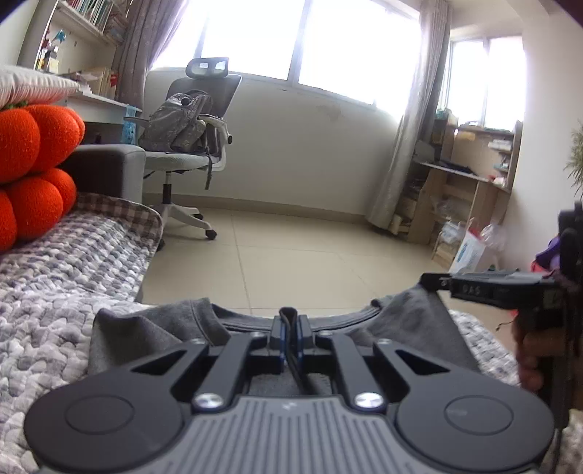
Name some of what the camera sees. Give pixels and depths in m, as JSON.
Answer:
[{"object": "tiled floor", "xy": [309, 263], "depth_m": 1.469}, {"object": "grey garment", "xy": [153, 328], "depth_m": 0.167}, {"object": "checked sofa cover", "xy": [54, 277], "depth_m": 0.258}, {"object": "office chair", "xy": [176, 161], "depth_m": 1.135}]

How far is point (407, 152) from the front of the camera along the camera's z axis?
2.038 m

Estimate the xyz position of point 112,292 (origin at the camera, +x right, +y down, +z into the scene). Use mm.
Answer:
(-256, 51, 334)

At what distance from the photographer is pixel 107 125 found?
129.6cm

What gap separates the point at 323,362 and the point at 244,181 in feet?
6.992

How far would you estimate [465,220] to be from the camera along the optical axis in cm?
180.9

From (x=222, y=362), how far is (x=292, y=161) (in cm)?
219.3

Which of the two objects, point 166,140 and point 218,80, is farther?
point 218,80

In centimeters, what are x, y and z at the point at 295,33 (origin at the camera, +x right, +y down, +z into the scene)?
(5.4, -184.0, 168.3)

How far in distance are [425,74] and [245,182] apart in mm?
1883

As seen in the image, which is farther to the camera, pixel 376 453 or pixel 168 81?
pixel 168 81

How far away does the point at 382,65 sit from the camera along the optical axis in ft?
6.302

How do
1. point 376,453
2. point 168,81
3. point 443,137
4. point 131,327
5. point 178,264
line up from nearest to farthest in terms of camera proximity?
point 376,453, point 131,327, point 178,264, point 168,81, point 443,137

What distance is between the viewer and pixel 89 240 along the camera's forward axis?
0.380m

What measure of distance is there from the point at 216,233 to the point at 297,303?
2.480 feet

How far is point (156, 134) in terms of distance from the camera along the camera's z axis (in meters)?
1.183

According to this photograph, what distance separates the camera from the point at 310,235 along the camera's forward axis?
187.2 centimetres

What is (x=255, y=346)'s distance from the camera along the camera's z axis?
0.313 ft
